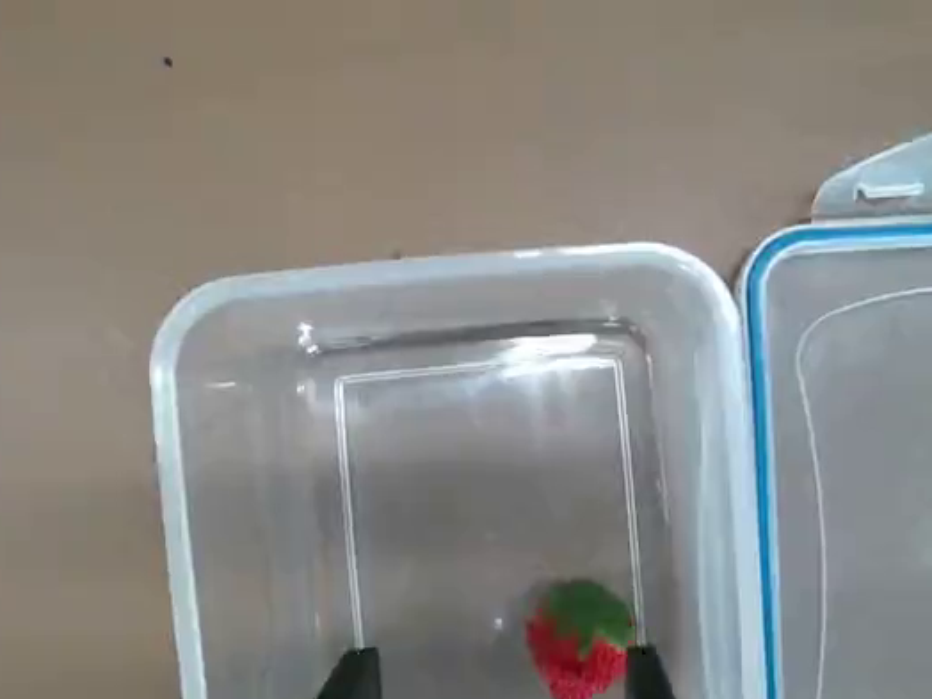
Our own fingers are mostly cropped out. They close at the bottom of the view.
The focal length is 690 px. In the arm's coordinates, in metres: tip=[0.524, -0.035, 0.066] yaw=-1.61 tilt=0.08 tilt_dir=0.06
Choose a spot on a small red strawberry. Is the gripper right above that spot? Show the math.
Small red strawberry: pixel (577, 653)
Where the gripper would land: (520, 596)
Gap right in the picture: about 0.017 m
Gap up in the picture: about -0.011 m
Picture right, in the arm's axes = (cos(yaw), sin(yaw)) = (cos(-1.61), sin(-1.61)) = (-0.039, -0.999)
Picture up, in the arm's axes = (-sin(yaw), cos(yaw)) = (0.999, -0.039)
Move = gap right * picture right + gap up * picture up = 0.017 * (-0.039, -0.999) + (-0.011) * (0.999, -0.039) = (-0.012, -0.017) m
Target = tip + move = (0.524, -0.035) + (-0.012, -0.017) = (0.512, -0.052) m
Length of the move = sqrt((-0.012)^2 + (-0.017)^2) = 0.021 m
Lined up (within 0.02 m)? 0.021 >= 0.02, so no
